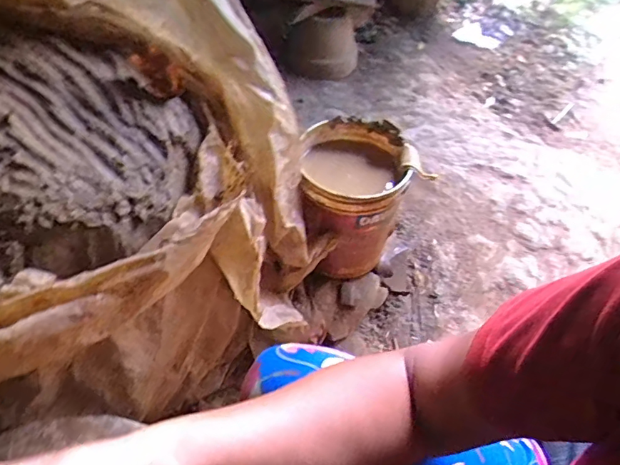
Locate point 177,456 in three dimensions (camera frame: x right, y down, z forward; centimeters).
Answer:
(-7.0, 11.7, 25.7)

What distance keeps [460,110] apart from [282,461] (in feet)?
3.496

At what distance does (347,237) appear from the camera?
722 mm

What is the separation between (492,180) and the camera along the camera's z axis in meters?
0.986

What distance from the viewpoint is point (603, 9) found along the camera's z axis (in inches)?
64.90

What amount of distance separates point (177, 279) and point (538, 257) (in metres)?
0.703

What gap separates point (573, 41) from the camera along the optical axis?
4.938 ft

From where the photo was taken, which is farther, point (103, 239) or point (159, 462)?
point (103, 239)

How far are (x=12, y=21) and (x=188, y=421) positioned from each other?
510 mm

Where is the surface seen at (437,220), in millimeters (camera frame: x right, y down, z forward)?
(247, -24, 949)

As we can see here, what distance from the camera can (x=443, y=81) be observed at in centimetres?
125.6

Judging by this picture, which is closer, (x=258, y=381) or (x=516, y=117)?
(x=258, y=381)

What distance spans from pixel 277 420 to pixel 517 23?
153.9 centimetres

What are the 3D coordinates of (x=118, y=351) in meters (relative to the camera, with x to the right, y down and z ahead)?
(-0.207, 0.128, 0.528)

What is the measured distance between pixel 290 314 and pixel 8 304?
0.361 m

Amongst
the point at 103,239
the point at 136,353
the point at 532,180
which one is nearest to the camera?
the point at 103,239

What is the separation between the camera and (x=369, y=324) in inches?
33.12

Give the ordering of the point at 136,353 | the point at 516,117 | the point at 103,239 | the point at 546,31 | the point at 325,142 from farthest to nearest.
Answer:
the point at 546,31
the point at 516,117
the point at 325,142
the point at 136,353
the point at 103,239

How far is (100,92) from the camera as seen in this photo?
525mm

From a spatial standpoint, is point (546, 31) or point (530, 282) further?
point (546, 31)

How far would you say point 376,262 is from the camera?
31.66 inches

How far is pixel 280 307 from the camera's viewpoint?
691 millimetres

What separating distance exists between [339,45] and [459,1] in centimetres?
58.4
